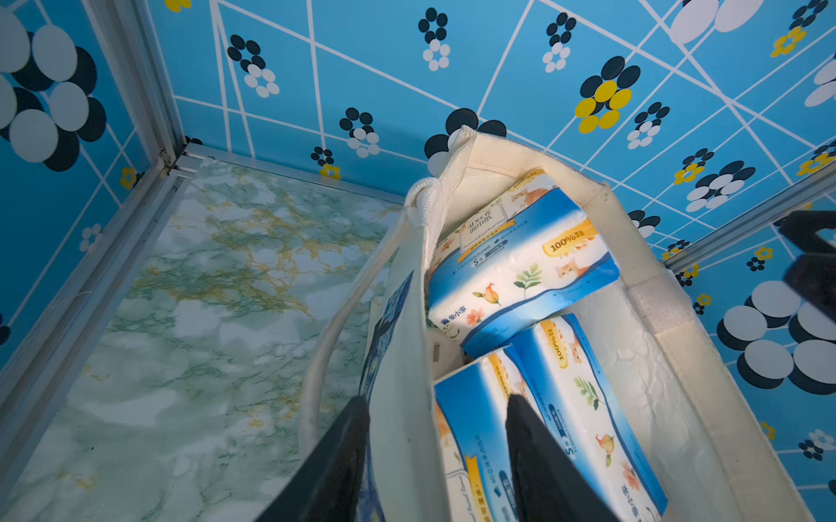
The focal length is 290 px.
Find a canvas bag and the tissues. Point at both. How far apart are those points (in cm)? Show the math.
Canvas bag: pixel (507, 156), depth ≈ 23.9 cm
Tissues: pixel (520, 267), depth ≈ 20.8 cm
Gap in the image plane ≈ 8.3 cm
Depth gap = 23.9 - 20.8 = 3.1 cm
Total distance = √(gap in the image plane² + depth gap²) = √(8.3² + 3.1²) = 8.9 cm
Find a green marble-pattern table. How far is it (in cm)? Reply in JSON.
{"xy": [203, 293], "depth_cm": 34.8}
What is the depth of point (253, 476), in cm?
28.2
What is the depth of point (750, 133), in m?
0.54
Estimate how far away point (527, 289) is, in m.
0.21
